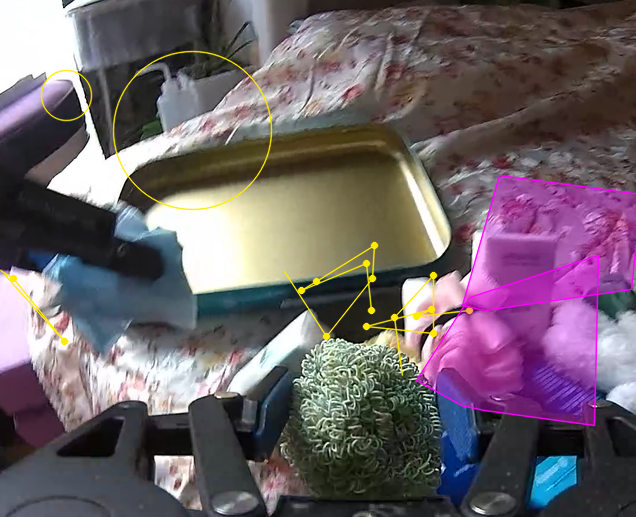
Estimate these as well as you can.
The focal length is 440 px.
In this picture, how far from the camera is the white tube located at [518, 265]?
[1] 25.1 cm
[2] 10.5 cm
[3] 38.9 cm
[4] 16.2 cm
[1]
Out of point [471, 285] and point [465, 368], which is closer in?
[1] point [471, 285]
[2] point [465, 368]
[2]
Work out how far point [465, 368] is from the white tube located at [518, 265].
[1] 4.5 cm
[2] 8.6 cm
[2]
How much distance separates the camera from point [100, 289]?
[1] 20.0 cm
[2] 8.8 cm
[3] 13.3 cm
[1]
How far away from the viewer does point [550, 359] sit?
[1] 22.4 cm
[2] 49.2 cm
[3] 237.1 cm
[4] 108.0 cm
[1]
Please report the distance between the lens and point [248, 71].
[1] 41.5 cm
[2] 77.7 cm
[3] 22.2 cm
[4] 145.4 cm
[2]
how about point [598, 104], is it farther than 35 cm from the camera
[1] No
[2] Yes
[2]
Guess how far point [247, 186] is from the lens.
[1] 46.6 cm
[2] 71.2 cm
[1]
